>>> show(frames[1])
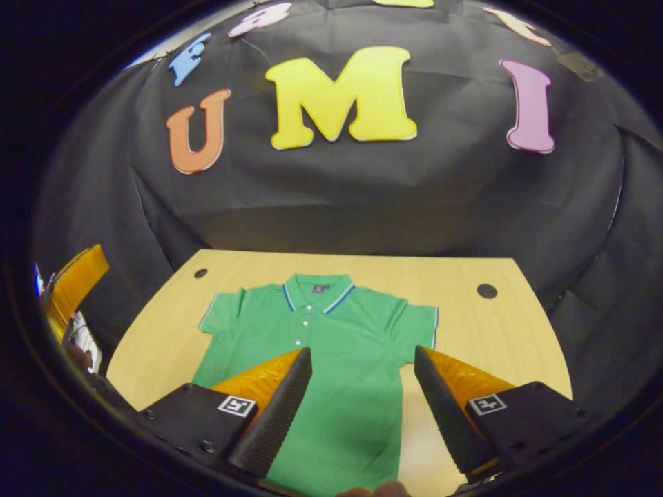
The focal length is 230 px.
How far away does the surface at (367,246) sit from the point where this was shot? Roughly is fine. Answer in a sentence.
The surface at (367,246) appears at a camera distance of 62 cm.
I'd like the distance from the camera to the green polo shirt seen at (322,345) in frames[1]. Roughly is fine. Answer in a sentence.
The estimated depth of the green polo shirt seen at (322,345) in frames[1] from the camera is 38 cm.
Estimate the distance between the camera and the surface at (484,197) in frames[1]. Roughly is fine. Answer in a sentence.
The surface at (484,197) in frames[1] has a depth from the camera of 43 cm.
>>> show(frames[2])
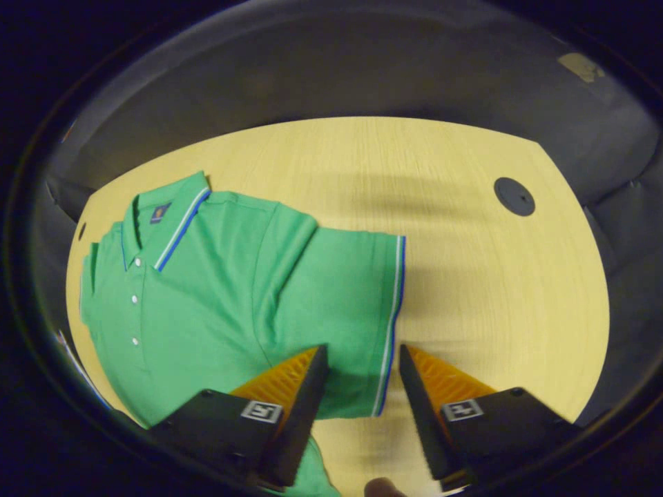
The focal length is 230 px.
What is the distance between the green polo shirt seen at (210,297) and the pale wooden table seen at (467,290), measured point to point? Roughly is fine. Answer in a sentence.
A straight line from the green polo shirt seen at (210,297) to the pale wooden table seen at (467,290) would be 20 cm long.
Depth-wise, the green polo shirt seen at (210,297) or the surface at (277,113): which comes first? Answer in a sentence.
Of the surface at (277,113) and the green polo shirt seen at (210,297), the one nearer the lens is the green polo shirt seen at (210,297).
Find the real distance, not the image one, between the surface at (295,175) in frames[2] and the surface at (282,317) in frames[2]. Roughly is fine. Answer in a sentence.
The estimated distance from the surface at (282,317) in frames[2] to the surface at (295,175) in frames[2] is 15 cm.
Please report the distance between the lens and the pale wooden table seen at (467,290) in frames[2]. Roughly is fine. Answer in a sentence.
In camera coordinates, the pale wooden table seen at (467,290) in frames[2] has a depth of 14 cm.
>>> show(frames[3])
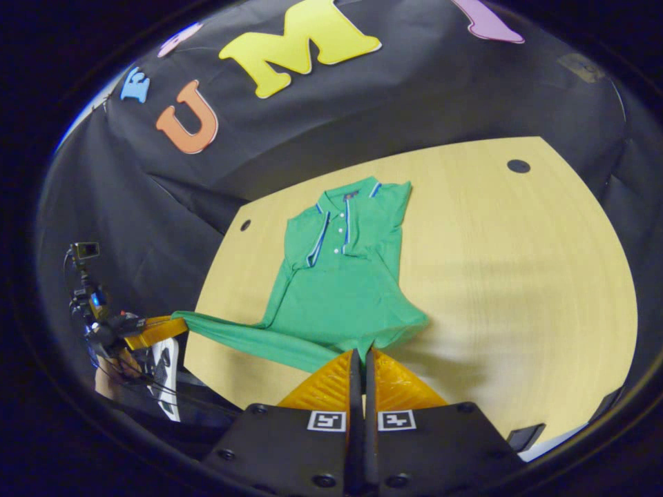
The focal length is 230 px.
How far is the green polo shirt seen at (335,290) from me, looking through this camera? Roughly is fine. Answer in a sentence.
The depth at the green polo shirt seen at (335,290) is 39 cm.
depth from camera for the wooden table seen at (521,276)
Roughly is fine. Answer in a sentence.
The wooden table seen at (521,276) sits 23 cm from the camera.
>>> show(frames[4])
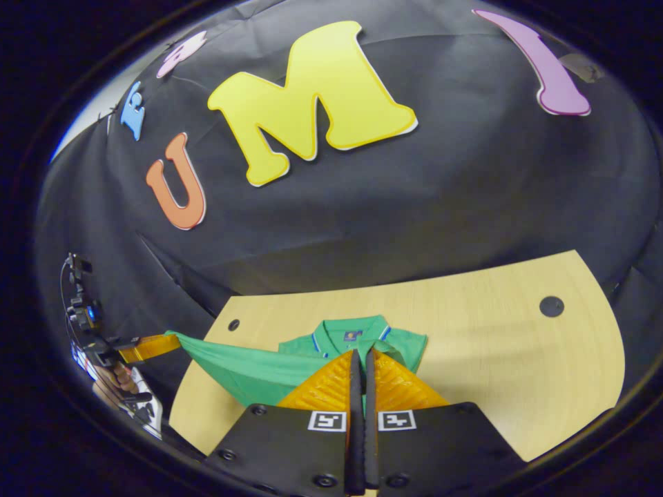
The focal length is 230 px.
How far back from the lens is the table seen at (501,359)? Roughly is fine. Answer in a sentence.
The table seen at (501,359) appears at a camera distance of 24 cm.
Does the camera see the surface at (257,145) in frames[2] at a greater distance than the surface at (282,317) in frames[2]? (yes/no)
Yes
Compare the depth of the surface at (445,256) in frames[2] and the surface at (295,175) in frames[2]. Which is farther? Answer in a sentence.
Depth comparison of the surface at (445,256) in frames[2] and the surface at (295,175) in frames[2]: the farther is the surface at (295,175) in frames[2].
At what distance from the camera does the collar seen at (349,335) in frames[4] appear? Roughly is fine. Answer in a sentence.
The distance between the camera and the collar seen at (349,335) in frames[4] comes out to 44 cm.
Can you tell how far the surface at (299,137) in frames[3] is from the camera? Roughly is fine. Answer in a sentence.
From the look of it, the surface at (299,137) in frames[3] is 55 cm from the camera.
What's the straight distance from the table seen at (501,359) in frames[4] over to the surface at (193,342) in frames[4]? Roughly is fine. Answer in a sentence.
The real-world distance between the table seen at (501,359) in frames[4] and the surface at (193,342) in frames[4] is approximately 46 cm.
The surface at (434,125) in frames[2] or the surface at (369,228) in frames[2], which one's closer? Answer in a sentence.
Looking at the surface at (369,228) in frames[2] and the surface at (434,125) in frames[2], the camera sits closer to the surface at (369,228) in frames[2].
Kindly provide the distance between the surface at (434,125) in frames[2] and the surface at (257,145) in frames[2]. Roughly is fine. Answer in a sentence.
From the surface at (434,125) in frames[2] to the surface at (257,145) in frames[2] it is 23 cm.
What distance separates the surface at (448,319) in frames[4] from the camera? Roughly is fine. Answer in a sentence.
Looking through the camera, the surface at (448,319) in frames[4] is about 36 cm away.
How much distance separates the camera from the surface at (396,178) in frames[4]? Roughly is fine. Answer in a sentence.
The estimated depth of the surface at (396,178) in frames[4] from the camera is 33 cm.
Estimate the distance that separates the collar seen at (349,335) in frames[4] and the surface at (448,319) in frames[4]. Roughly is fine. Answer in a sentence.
The segment joining the collar seen at (349,335) in frames[4] and the surface at (448,319) in frames[4] has a length of 21 cm.
